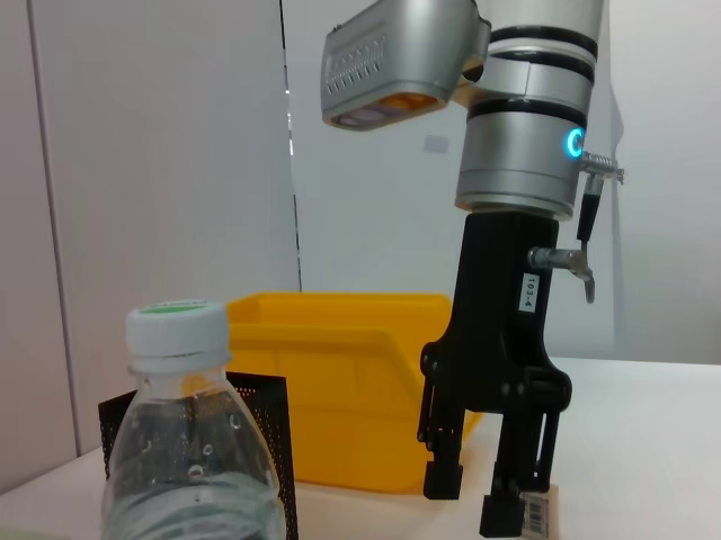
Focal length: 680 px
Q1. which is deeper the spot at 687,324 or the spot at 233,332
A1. The farther one is the spot at 687,324.

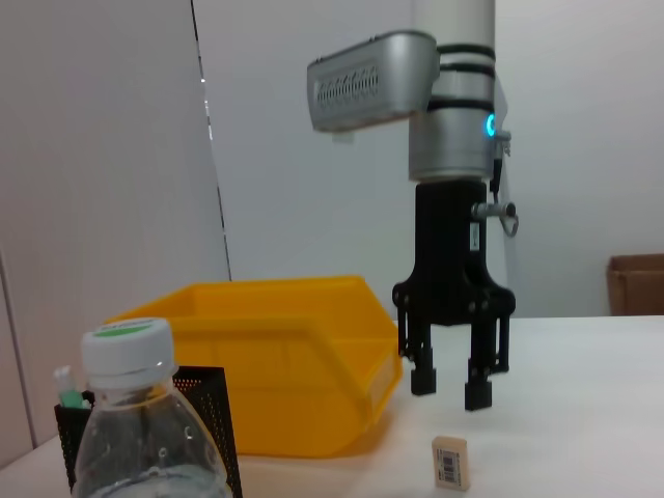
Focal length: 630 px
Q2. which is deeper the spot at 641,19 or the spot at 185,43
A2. The farther one is the spot at 641,19.

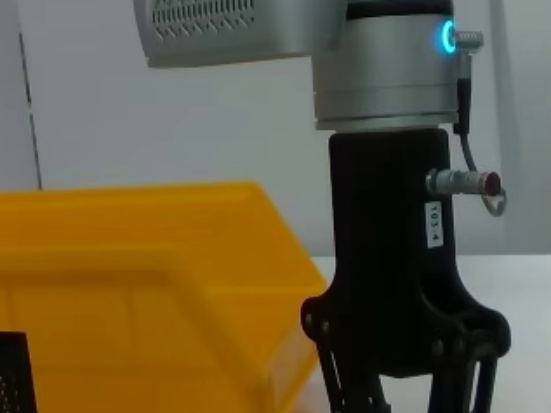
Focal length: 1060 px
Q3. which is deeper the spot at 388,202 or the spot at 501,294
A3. The farther one is the spot at 501,294.

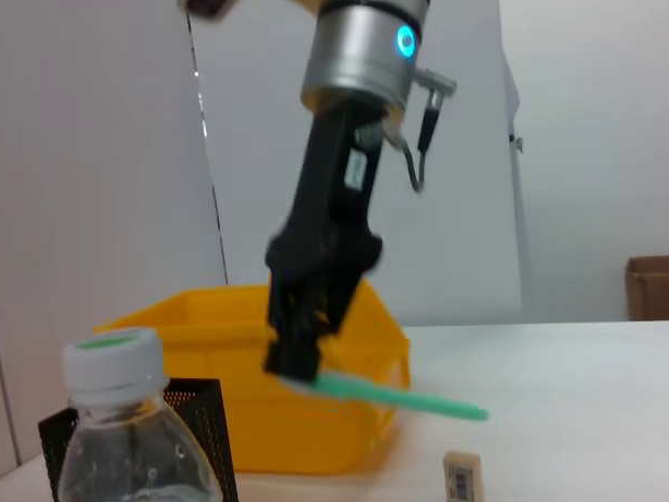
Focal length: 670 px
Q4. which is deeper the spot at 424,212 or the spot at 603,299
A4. The farther one is the spot at 603,299.

